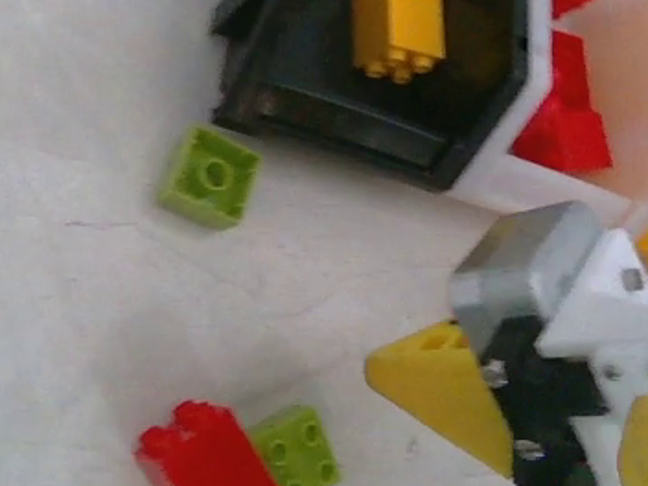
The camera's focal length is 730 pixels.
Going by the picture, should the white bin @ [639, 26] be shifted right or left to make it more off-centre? right
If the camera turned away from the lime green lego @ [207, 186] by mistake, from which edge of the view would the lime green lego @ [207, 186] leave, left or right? left
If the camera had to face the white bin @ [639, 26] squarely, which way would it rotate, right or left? right
